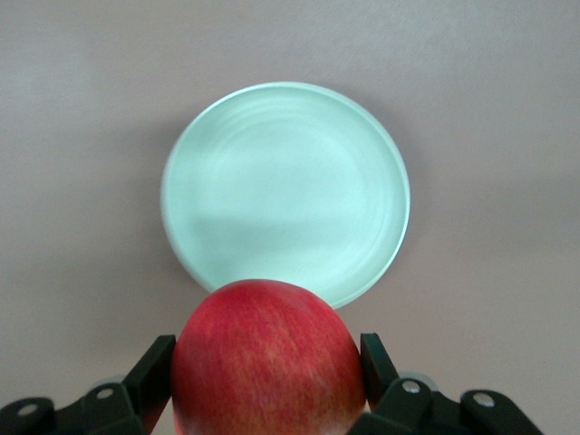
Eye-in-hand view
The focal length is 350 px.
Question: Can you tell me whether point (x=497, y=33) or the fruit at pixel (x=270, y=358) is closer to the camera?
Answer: the fruit at pixel (x=270, y=358)

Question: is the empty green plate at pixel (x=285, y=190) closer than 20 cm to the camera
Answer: nope

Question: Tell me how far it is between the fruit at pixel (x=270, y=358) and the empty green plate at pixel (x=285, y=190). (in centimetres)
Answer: 23.0 cm

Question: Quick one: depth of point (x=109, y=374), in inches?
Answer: 17.0 in

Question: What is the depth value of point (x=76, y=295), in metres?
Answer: 0.393 m

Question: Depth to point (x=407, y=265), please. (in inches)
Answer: 14.0 in

